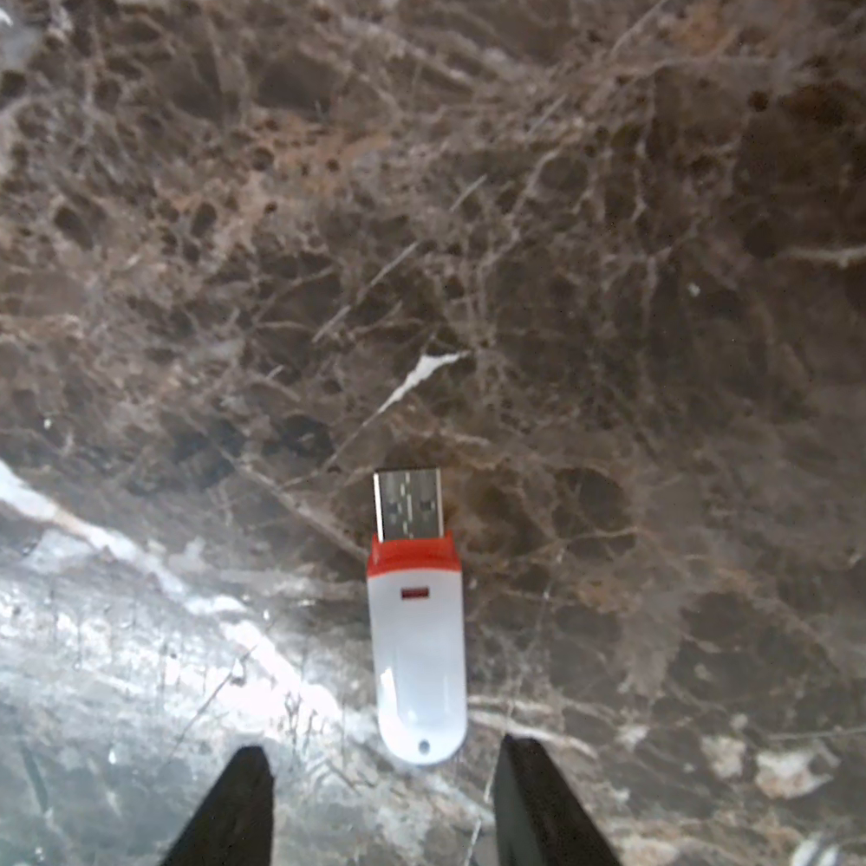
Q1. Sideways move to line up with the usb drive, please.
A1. Maybe 0.5 centimetres to the right.

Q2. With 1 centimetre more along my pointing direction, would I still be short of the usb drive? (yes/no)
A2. Yes

